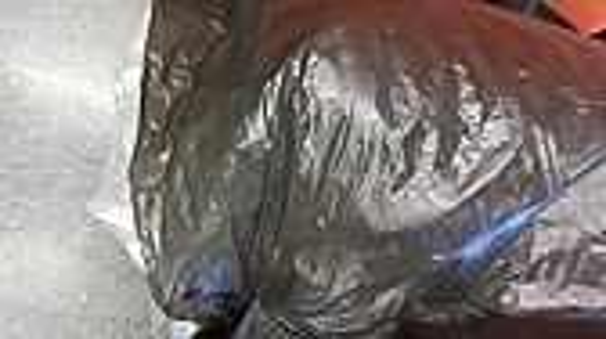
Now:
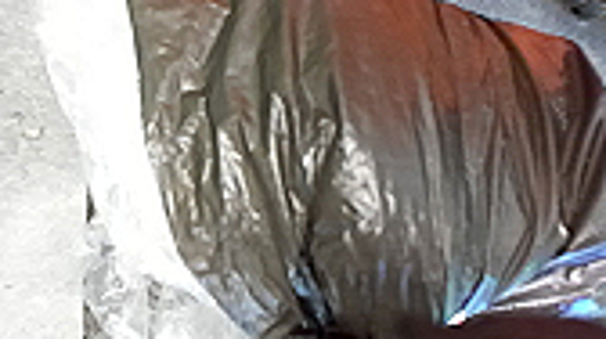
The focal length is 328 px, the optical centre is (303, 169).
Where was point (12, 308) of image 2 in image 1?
out of view
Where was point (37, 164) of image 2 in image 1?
out of view
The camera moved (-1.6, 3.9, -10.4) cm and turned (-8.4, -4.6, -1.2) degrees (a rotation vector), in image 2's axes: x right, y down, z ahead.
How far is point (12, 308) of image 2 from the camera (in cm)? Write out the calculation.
Match in image 1: out of view, so can't triangulate
Depth ≈ 32.0 cm
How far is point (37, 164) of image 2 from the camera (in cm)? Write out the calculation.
Match in image 1: out of view, so can't triangulate
Depth ≈ 32.1 cm
